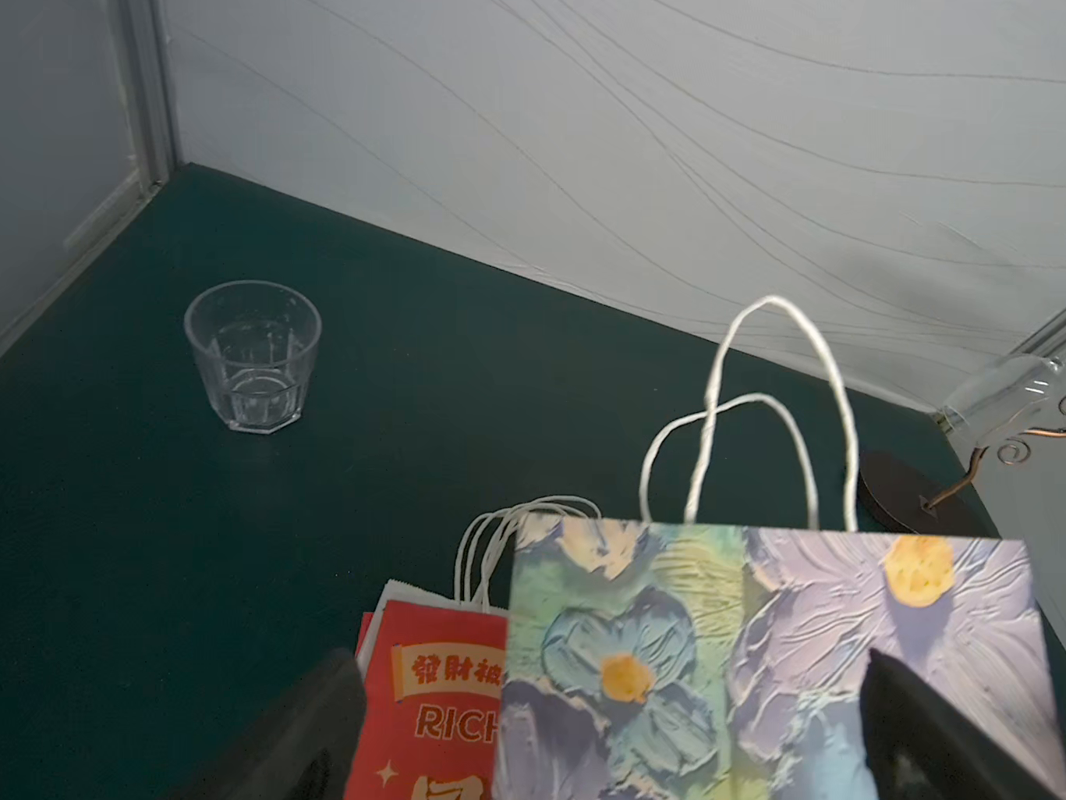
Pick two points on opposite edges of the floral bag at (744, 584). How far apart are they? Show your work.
Real size ≈ 22.5 cm
Edge pixels: (513, 584), (1031, 584)
Apparent size = 1031 - 513 = 518 px
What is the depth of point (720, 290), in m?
0.73
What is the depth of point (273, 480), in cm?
40.6
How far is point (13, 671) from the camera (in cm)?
28.9
